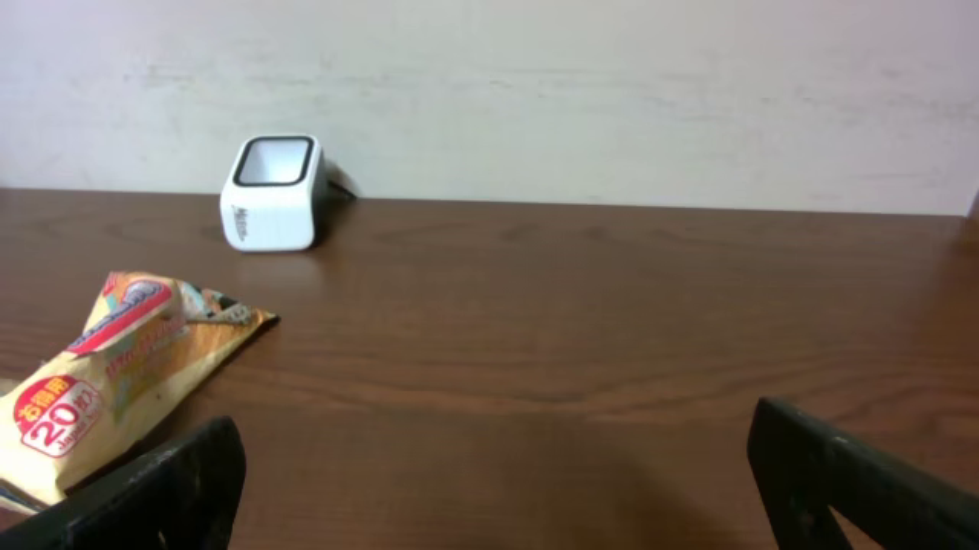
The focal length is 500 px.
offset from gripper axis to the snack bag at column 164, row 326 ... Left: 0.20 meters, then down: 0.09 meters.
